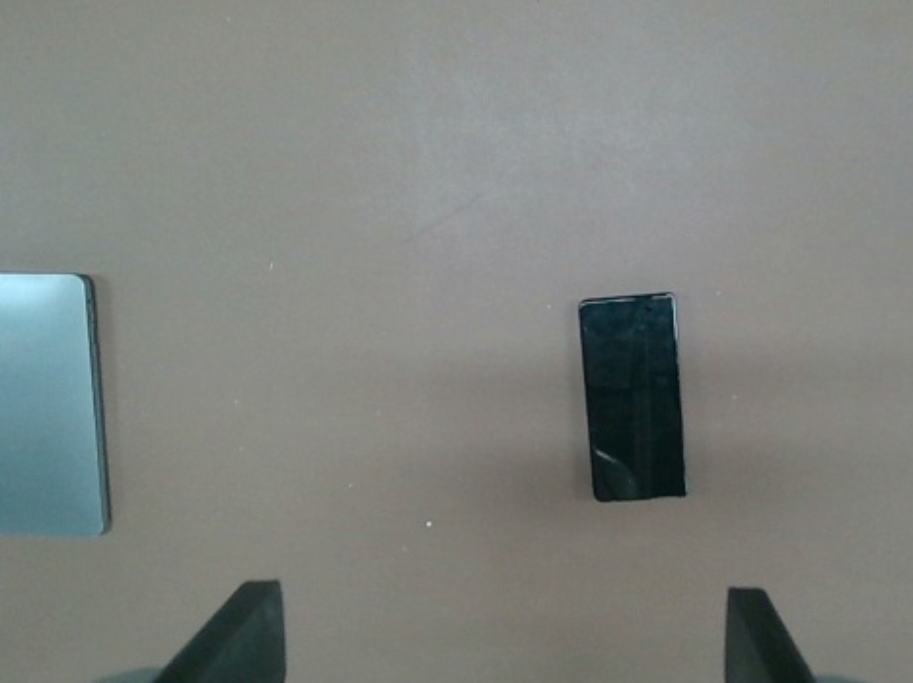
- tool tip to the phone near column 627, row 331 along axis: 407 mm.
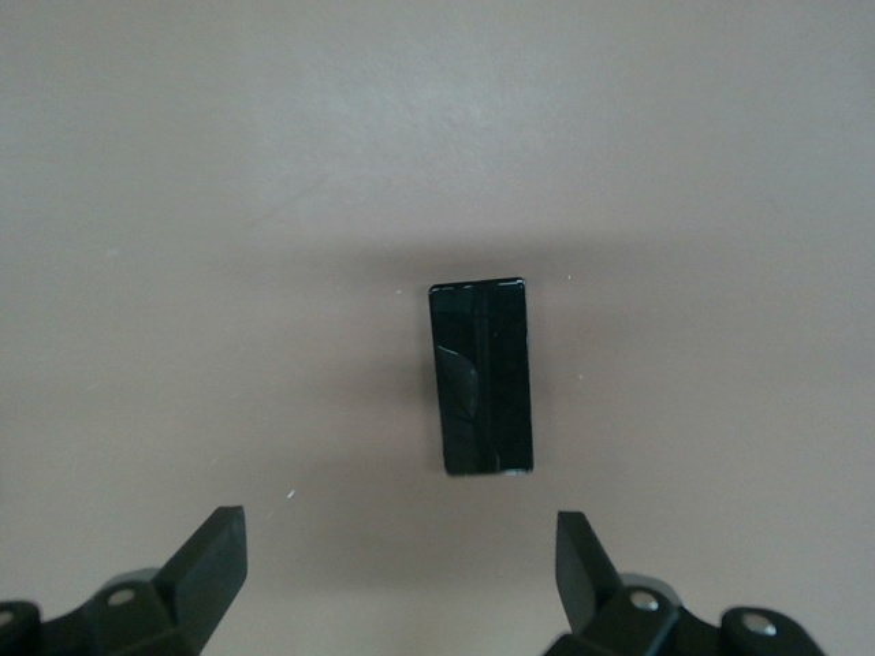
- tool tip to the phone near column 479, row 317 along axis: 234 mm.
